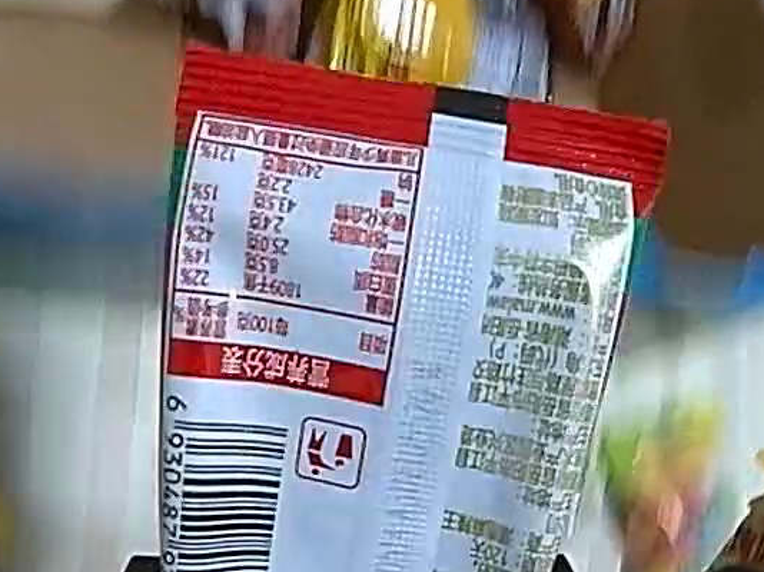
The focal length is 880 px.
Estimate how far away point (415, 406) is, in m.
0.10
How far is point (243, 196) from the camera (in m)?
0.10
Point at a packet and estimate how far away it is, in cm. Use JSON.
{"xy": [394, 266], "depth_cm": 9.6}
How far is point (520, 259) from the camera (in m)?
0.10
